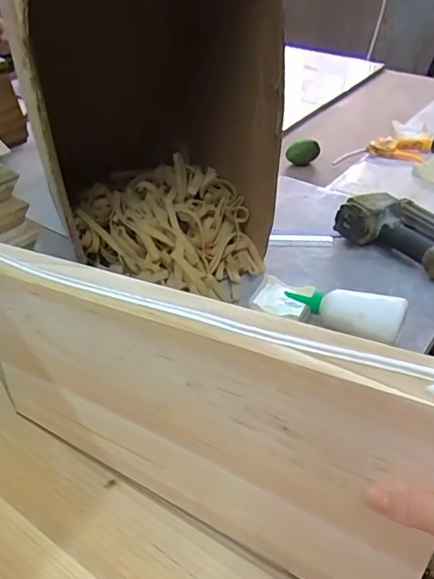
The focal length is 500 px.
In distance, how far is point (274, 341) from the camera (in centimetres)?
30.9

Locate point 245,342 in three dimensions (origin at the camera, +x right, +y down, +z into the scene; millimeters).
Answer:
(18, 35, 316)

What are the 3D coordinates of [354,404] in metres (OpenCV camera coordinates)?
(0.081, 0.068, 0.288)

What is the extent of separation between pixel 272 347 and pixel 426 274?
0.51 meters

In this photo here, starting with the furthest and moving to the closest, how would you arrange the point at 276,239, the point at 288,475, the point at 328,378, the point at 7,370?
the point at 276,239 → the point at 7,370 → the point at 288,475 → the point at 328,378

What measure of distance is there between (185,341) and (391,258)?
1.727 ft

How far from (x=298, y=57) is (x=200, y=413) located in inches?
57.90

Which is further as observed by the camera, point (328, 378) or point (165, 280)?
point (165, 280)

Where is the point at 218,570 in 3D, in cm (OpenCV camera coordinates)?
(0.2, 23.8, 39.5)

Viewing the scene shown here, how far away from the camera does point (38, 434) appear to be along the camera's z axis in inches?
19.91

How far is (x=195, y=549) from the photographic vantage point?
0.41m

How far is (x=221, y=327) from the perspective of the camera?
0.33 m

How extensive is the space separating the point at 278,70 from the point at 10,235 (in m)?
0.36

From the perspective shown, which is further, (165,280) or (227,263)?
(227,263)

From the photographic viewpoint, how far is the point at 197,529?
0.42m

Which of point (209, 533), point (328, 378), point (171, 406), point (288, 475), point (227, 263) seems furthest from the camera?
point (227, 263)

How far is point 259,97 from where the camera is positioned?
660mm

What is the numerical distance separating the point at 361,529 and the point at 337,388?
0.11m

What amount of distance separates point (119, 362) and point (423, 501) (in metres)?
0.24

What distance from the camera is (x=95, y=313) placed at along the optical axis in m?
0.38

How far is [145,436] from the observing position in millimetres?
416

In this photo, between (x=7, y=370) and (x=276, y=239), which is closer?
(x=7, y=370)

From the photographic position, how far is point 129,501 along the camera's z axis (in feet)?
1.46
